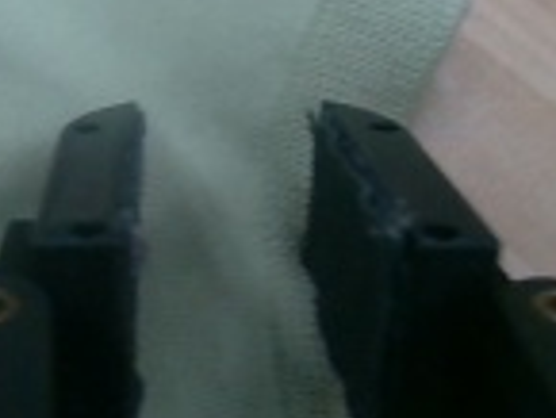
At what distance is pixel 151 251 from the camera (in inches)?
3.74

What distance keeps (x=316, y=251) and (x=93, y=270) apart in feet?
0.099

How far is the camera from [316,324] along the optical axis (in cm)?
9.4

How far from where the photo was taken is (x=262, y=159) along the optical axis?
0.100m

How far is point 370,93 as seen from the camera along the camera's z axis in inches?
4.12

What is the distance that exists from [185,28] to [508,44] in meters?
0.054

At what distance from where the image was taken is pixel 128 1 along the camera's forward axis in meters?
0.110

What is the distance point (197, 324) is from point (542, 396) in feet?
0.130

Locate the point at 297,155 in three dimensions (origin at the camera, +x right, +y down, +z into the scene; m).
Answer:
(0.002, -0.007, 0.101)

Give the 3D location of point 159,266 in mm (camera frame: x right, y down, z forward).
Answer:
(-14, 6, 95)

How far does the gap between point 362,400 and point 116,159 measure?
0.110 ft

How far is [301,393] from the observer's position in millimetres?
92

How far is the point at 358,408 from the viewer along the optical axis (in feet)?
0.275

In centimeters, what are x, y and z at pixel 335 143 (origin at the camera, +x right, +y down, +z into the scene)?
(0.6, -0.7, 9.3)

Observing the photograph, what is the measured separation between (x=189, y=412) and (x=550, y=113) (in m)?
0.073

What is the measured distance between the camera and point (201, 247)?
0.096m

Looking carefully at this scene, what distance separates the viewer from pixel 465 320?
78 millimetres
